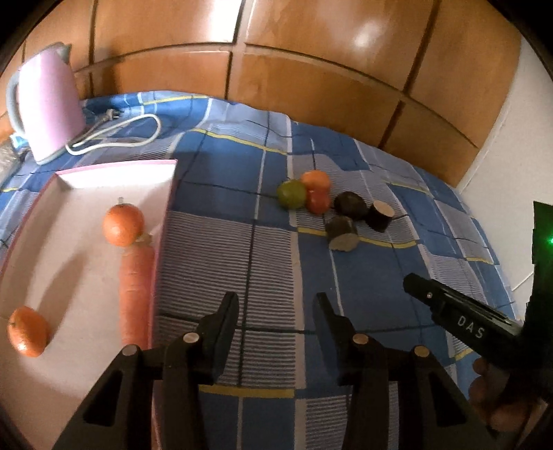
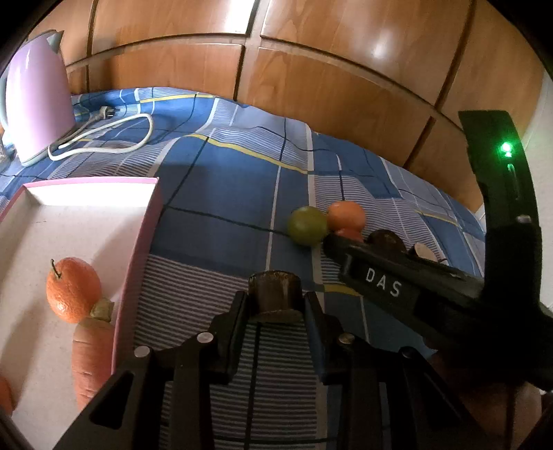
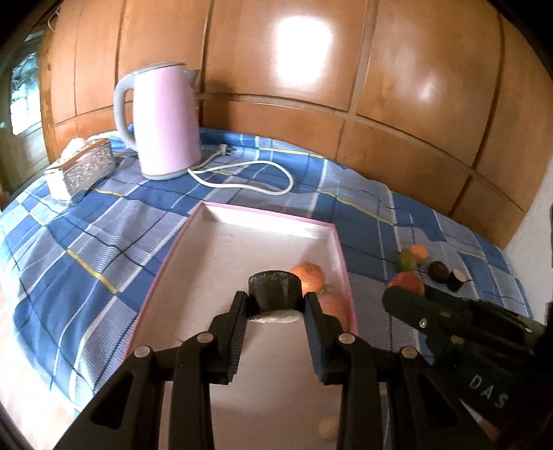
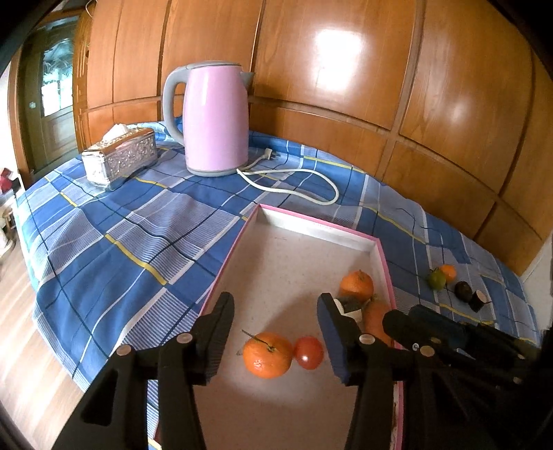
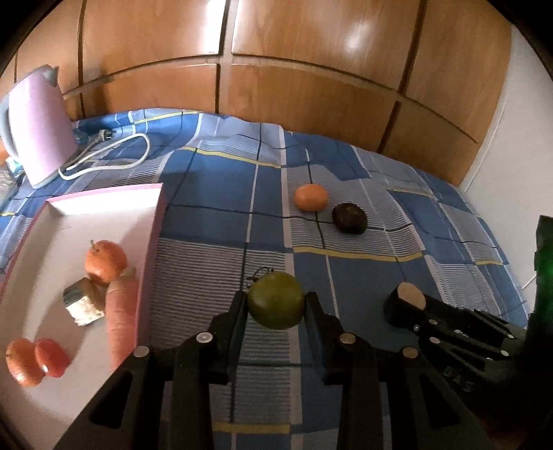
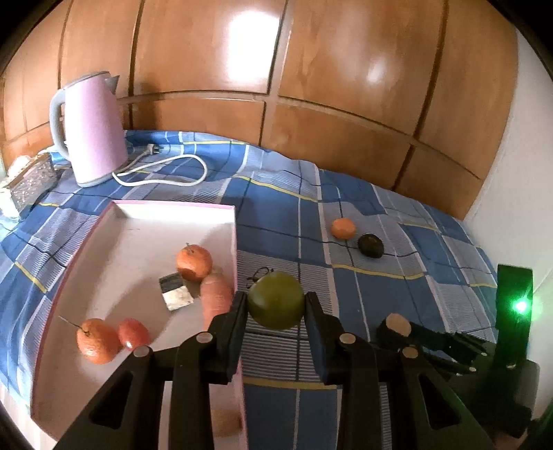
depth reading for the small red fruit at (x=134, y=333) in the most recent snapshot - 13.0 centimeters
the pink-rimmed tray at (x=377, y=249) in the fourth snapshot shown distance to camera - 27.3 centimeters
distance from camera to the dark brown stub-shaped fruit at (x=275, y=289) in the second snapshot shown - 11.1 centimeters
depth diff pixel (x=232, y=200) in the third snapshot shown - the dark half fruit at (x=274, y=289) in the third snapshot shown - 23.1 centimeters
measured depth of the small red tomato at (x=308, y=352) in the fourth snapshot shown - 15.5 centimeters
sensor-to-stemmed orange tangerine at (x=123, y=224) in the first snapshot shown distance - 13.2 centimeters
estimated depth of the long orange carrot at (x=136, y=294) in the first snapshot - 11.1 centimeters
